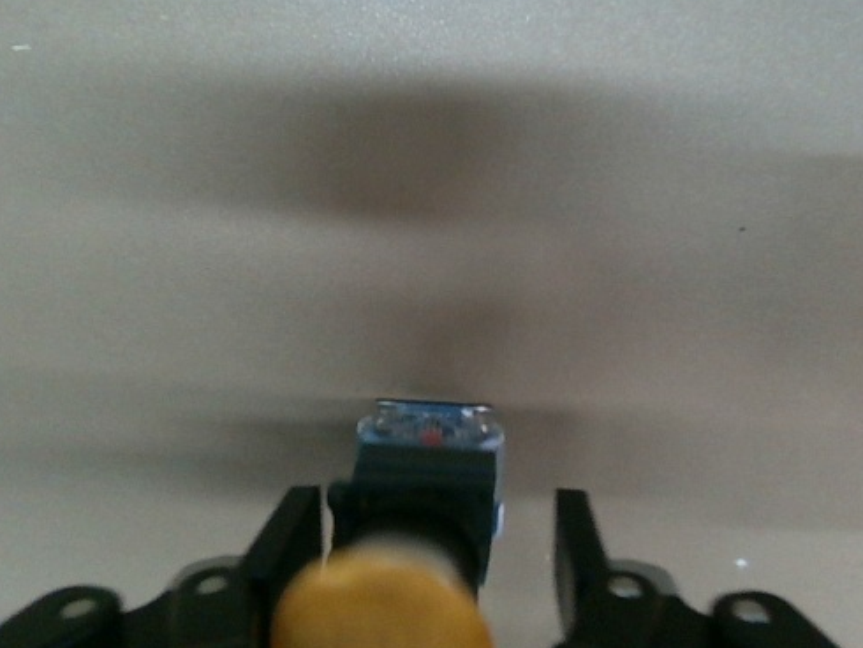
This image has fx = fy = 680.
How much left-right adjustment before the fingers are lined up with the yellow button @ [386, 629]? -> left: 0.7 centimeters
